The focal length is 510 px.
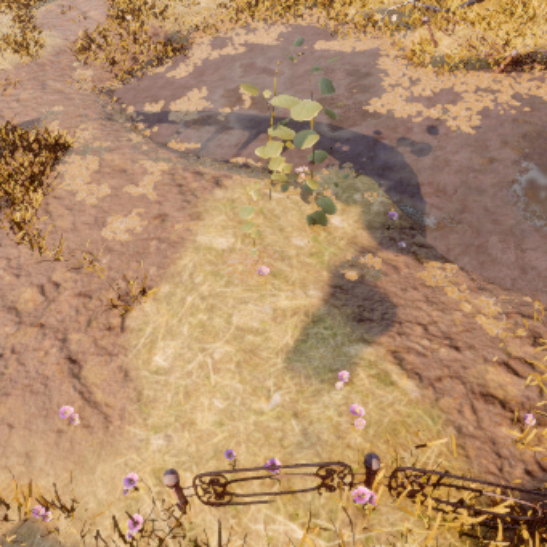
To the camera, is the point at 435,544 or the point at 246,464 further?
the point at 246,464

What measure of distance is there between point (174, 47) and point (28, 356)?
11503 millimetres

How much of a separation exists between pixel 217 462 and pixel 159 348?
1850 mm

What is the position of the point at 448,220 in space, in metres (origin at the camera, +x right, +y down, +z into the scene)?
(3.09, -1.03, 9.67)

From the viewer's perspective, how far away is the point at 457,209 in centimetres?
985

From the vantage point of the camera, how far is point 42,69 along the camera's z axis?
47.6 feet

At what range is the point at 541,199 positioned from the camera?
32.4 feet

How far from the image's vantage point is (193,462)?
21.2 feet

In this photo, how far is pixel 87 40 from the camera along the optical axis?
15397mm

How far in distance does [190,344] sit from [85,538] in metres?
2.61

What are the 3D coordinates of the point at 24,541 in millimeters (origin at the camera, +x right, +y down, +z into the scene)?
(-2818, 2953, 5987)

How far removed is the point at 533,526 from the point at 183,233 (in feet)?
20.2

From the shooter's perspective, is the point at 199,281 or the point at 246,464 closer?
the point at 246,464

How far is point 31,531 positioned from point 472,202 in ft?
28.3

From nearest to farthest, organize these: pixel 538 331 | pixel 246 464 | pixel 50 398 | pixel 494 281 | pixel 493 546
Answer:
pixel 493 546 → pixel 246 464 → pixel 50 398 → pixel 538 331 → pixel 494 281

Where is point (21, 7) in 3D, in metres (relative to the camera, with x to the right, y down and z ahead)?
(-9.78, -10.31, 17.59)

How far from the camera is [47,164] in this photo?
10.5 m

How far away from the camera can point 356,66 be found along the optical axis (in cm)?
1396

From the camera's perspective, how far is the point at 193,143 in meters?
11.9

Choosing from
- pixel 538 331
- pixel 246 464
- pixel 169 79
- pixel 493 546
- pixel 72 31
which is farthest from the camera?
pixel 72 31

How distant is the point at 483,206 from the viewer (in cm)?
987

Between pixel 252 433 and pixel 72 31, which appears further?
pixel 72 31

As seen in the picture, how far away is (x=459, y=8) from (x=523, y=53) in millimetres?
2155
